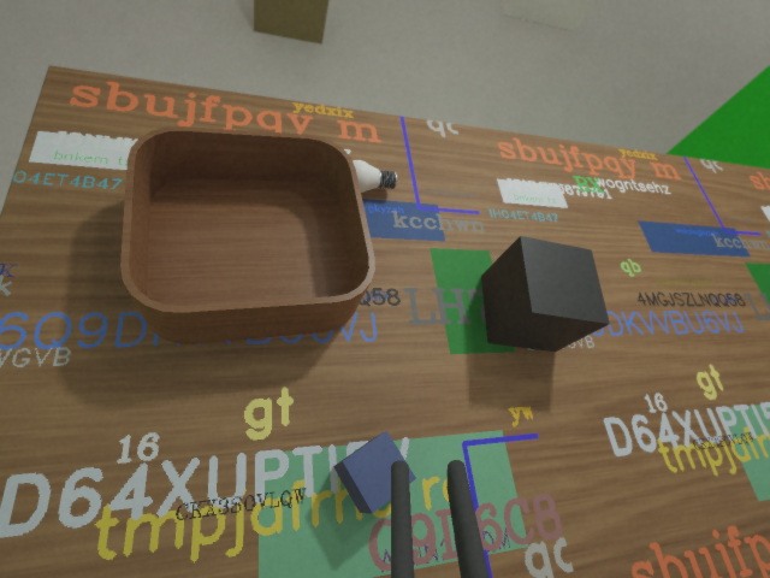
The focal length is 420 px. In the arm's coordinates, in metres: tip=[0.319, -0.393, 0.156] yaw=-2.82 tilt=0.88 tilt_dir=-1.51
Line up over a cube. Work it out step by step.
Cube: at (371, 472)
Where the gripper would land if lowered vertically: (366, 487)
Error right in the image ≈ 0.002 m
Error up in the image ≈ 0.007 m
Image right, in the arm's axes = (cos(yaw), sin(yaw)) = (cos(-2.82), sin(-2.82)) = (-0.949, -0.316)
Image up, in the arm's axes = (-sin(yaw), cos(yaw)) = (0.316, -0.949)
Move = error right × image right + error up × image up = 0.002 × (-0.949, -0.316) + 0.007 × (0.316, -0.949) = (0.000, -0.007) m
Target = tip + move = (0.319, -0.393) + (0.000, -0.007) = (0.319, -0.400) m
Distance to move = √(0.000² + (-0.007)²) = 0.007 m
Lined up already (within 0.02 m)? 0.007 < 0.02, so yes
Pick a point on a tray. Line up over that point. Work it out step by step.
Tray: at (243, 234)
Where the gripper would land if lowered vertically: (366, 487)
Error right in the image ≈ -0.081 m
Error up in the image ≈ 0.155 m
Image right, in the arm's axes = (cos(yaw), sin(yaw)) = (cos(-2.82), sin(-2.82)) = (-0.949, -0.316)
Image up, in the arm's axes = (-sin(yaw), cos(yaw)) = (0.316, -0.949)
Move = error right × image right + error up × image up = -0.081 × (-0.949, -0.316) + 0.155 × (0.316, -0.949) = (0.126, -0.121) m
Target = tip + move = (0.319, -0.393) + (0.126, -0.121) = (0.445, -0.514) m
Distance to move = √(0.126² + (-0.121)²) = 0.175 m
Lined up already (within 0.02 m)? 0.175 ≥ 0.02, so no
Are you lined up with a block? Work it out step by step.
Block: at (543, 295)
Where the gripper would land if lowered vertically: (366, 487)
Error right in the image ≈ 0.104 m
Error up in the image ≈ 0.108 m
Image right, in the arm's axes = (cos(yaw), sin(yaw)) = (cos(-2.82), sin(-2.82)) = (-0.949, -0.316)
Image up, in the arm's axes = (-sin(yaw), cos(yaw)) = (0.316, -0.949)
Move = error right × image right + error up × image up = 0.104 × (-0.949, -0.316) + 0.108 × (0.316, -0.949) = (-0.065, -0.135) m
Target = tip + move = (0.319, -0.393) + (-0.065, -0.135) = (0.254, -0.528) m
Distance to move = √((-0.065)² + (-0.135)²) = 0.150 m
Lined up (within 0.02 m)? 0.150 ≥ 0.02, so no
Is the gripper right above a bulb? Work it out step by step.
Bulb: at (373, 177)
Where the gripper would land if lowered vertically: (366, 487)
Error right in the image ≈ 0.004 m
Error up in the image ≈ 0.211 m
Image right, in the arm's axes = (cos(yaw), sin(yaw)) = (cos(-2.82), sin(-2.82)) = (-0.949, -0.316)
Image up, in the arm's axes = (-sin(yaw), cos(yaw)) = (0.316, -0.949)
Move = error right × image right + error up × image up = 0.004 × (-0.949, -0.316) + 0.211 × (0.316, -0.949) = (0.063, -0.202) m
Target = tip + move = (0.319, -0.393) + (0.063, -0.202) = (0.382, -0.595) m
Distance to move = √(0.063² + (-0.202)²) = 0.212 m
Lined up (within 0.02 m)? 0.212 ≥ 0.02, so no
